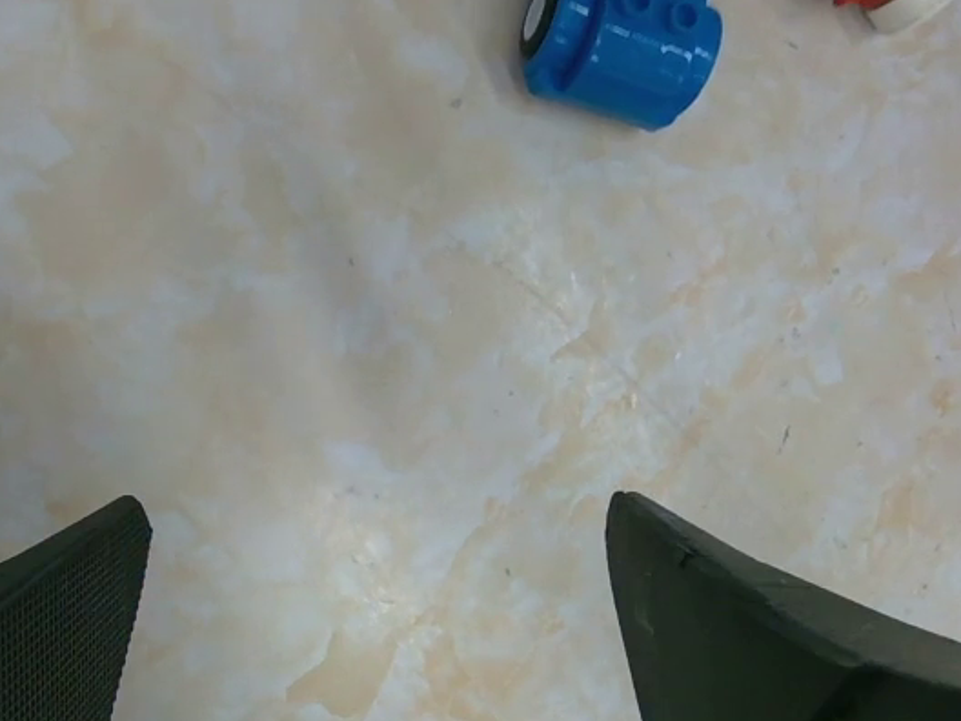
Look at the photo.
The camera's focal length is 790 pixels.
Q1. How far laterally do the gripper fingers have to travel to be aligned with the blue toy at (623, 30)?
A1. 7.3 cm to the right

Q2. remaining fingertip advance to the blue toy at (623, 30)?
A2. 15.6 cm

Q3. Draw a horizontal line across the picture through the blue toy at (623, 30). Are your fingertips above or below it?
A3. below

